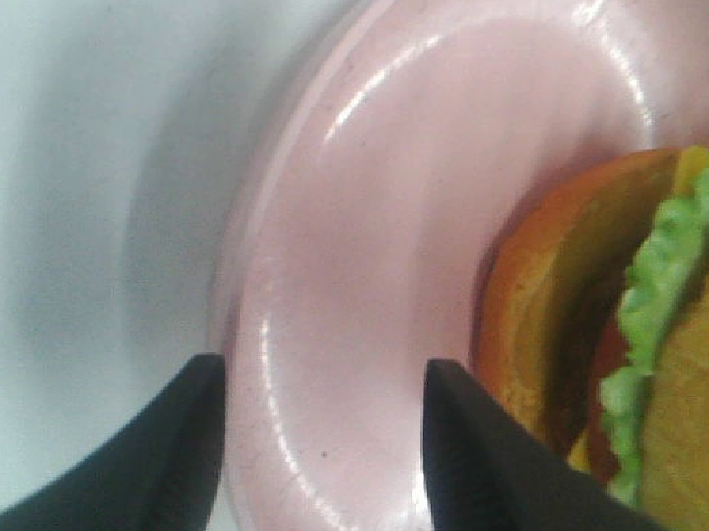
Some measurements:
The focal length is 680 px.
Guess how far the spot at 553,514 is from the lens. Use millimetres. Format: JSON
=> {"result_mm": 77}
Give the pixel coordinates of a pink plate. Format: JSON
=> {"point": [400, 241]}
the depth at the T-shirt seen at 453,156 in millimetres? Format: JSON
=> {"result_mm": null}
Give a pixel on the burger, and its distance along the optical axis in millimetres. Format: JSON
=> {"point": [637, 351], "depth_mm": 156}
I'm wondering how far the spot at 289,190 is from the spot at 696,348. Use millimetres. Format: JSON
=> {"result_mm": 93}
